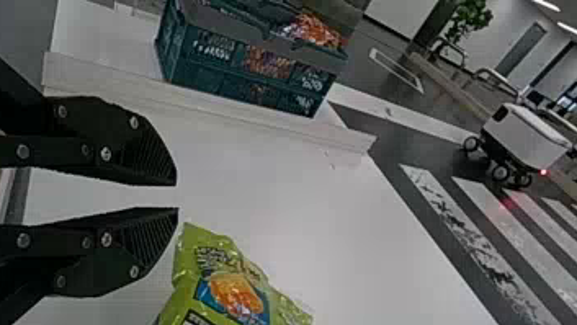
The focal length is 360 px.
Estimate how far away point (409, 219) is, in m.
0.653
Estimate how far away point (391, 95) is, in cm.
460.6
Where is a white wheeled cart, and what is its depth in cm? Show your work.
Pixel: (522, 142)
Endpoints: (491, 119), (543, 171)
Apparent span = sqrt((543 - 491)^2 + (171 - 119)^2) = 74 px
True span: about 79.3 cm
Depth = focal length * true span / apparent span = 360 * 79.3 / 74 = 385.8 cm
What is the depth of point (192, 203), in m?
0.426
